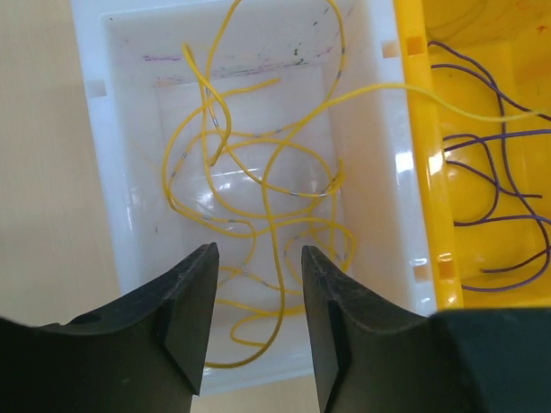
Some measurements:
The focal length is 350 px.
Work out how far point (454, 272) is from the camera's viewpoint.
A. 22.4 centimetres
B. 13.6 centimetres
B
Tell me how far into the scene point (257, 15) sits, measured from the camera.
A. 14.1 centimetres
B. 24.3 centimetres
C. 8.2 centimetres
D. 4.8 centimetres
A
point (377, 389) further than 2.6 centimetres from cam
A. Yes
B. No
A
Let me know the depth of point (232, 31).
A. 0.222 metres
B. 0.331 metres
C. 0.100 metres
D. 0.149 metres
D
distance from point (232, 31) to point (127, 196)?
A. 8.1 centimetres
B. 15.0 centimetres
A
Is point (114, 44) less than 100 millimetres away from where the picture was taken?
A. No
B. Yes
A
